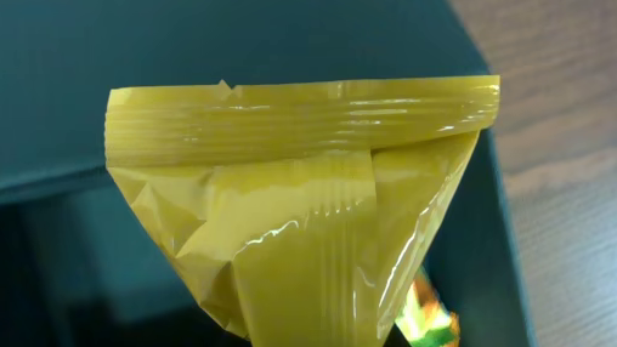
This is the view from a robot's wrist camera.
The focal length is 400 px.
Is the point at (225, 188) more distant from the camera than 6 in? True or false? false
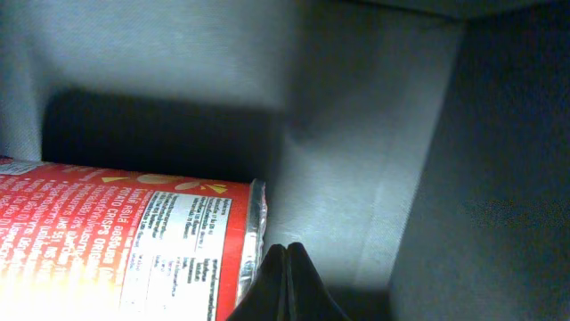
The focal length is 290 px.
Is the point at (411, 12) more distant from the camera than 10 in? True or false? false
